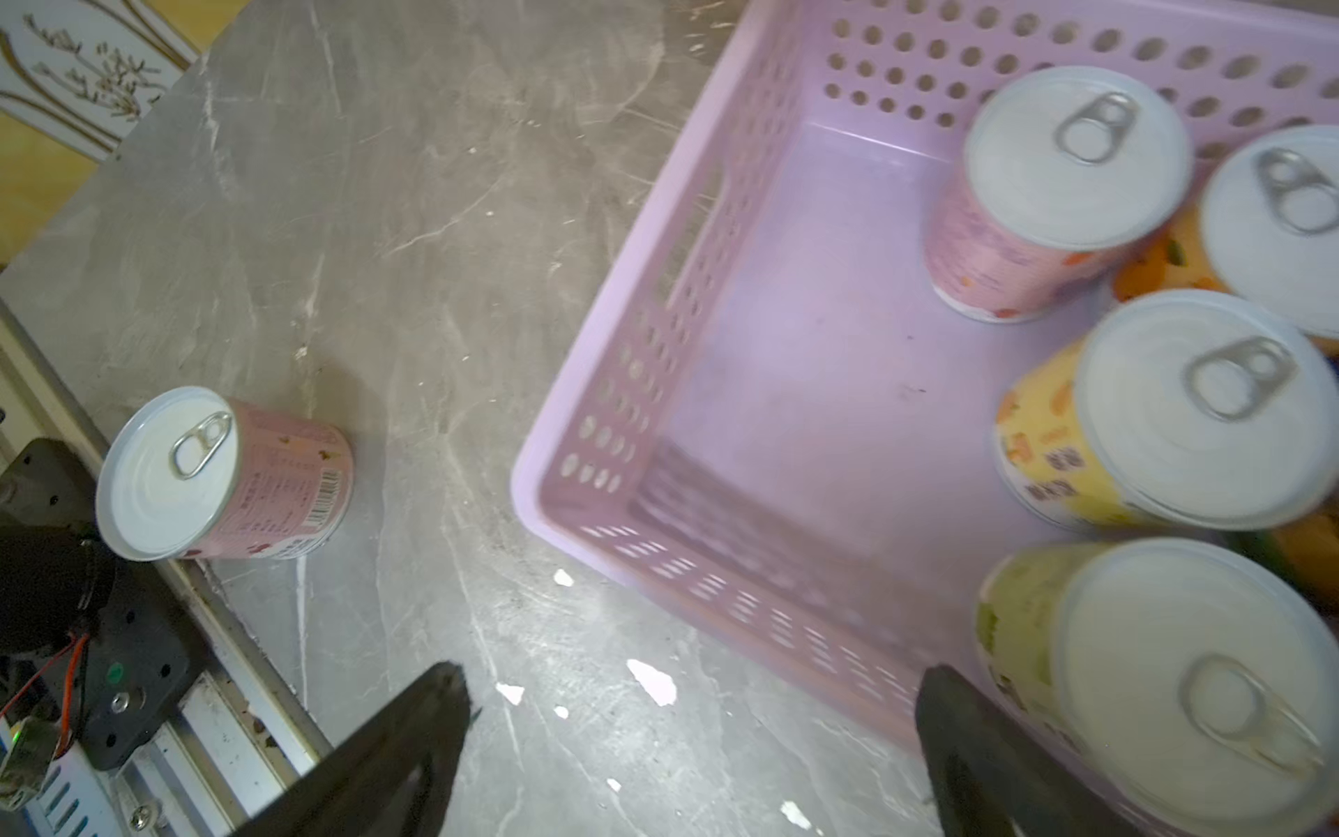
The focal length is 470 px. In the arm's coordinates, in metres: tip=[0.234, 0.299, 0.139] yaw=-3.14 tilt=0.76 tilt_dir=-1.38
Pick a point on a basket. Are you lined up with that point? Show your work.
Basket: pixel (755, 463)
Spot straight below the gripper: (711, 648)
Offset right in the image ≈ 0.014 m
Offset up in the image ≈ 0.069 m
Image right, in the arm's axes = (cos(yaw), sin(yaw)) = (cos(-3.14), sin(-3.14)) = (-1.000, -0.002)
Image up, in the arm's axes = (-sin(yaw), cos(yaw)) = (0.002, -1.000)
Move = offset right × image right + offset up × image up = 0.014 × (-1.000, -0.002) + 0.069 × (0.002, -1.000) = (-0.014, -0.069) m
Goal = tip + move = (0.234, 0.299) + (-0.014, -0.069) = (0.220, 0.230) m
Length of the move = √((-0.014)² + (-0.069)²) = 0.070 m
Lined up (within 0.02 m)? 0.070 ≥ 0.02, so no
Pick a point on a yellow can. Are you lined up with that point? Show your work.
Yellow can: pixel (1178, 420)
Spot straight below the gripper: (711, 648)
Offset right in the image ≈ 0.154 m
Offset up in the image ≈ 0.068 m
Image right, in the arm's axes = (cos(yaw), sin(yaw)) = (cos(-3.14), sin(-3.14)) = (-1.000, -0.002)
Image up, in the arm's axes = (-sin(yaw), cos(yaw)) = (0.002, -1.000)
Move = offset right × image right + offset up × image up = 0.154 × (-1.000, -0.002) + 0.068 × (0.002, -1.000) = (-0.154, -0.068) m
Goal = tip + move = (0.234, 0.299) + (-0.154, -0.068) = (0.080, 0.231) m
Length of the move = √((-0.154)² + (-0.068)²) = 0.168 m
Lined up (within 0.02 m)? 0.168 ≥ 0.02, so no
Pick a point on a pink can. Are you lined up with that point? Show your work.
Pink can: pixel (225, 478)
Spot straight below the gripper: (711, 648)
Offset right in the image ≈ -0.222 m
Offset up in the image ≈ 0.055 m
Image right, in the arm's axes = (cos(yaw), sin(yaw)) = (cos(-3.14), sin(-3.14)) = (-1.000, -0.002)
Image up, in the arm's axes = (-sin(yaw), cos(yaw)) = (0.002, -1.000)
Move = offset right × image right + offset up × image up = -0.222 × (-1.000, -0.002) + 0.055 × (0.002, -1.000) = (0.222, -0.055) m
Goal = tip + move = (0.234, 0.299) + (0.222, -0.055) = (0.456, 0.244) m
Length of the move = √(0.222² + (-0.055)²) = 0.229 m
Lined up (within 0.02 m)? 0.229 ≥ 0.02, so no
